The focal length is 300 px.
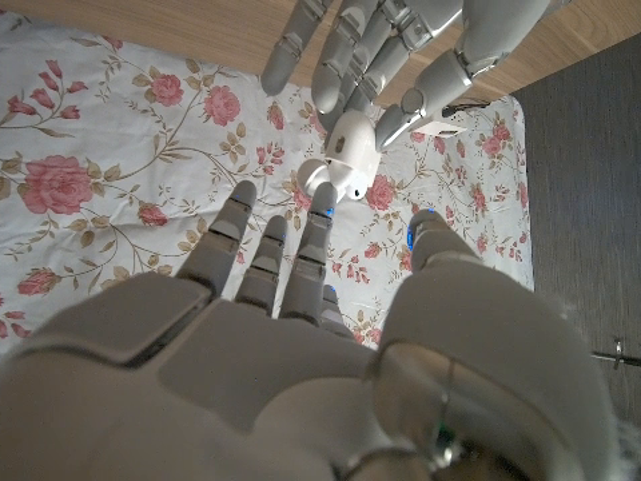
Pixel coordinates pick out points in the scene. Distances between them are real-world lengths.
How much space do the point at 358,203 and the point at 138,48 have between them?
18.45 inches

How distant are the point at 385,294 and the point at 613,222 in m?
1.329

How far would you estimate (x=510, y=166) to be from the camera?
0.927 metres

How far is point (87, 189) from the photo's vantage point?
0.457 metres

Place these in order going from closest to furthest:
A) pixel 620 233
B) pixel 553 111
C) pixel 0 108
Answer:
pixel 0 108 < pixel 620 233 < pixel 553 111

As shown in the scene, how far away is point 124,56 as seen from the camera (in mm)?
481

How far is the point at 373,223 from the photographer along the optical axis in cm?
69.4

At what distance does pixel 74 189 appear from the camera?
450mm

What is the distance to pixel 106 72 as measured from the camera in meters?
0.470

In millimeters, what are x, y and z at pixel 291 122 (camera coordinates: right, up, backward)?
(-56, 219, -607)

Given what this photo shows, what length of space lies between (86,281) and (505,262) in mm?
1029

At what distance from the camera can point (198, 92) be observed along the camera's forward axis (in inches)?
20.86

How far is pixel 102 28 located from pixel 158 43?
0.070 meters

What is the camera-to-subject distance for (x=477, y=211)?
867mm

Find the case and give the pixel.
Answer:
(345, 150)

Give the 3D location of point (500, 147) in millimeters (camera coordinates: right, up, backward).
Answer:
(560, 265, -917)

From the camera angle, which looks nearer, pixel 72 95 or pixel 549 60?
pixel 72 95

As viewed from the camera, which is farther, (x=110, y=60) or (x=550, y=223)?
(x=550, y=223)
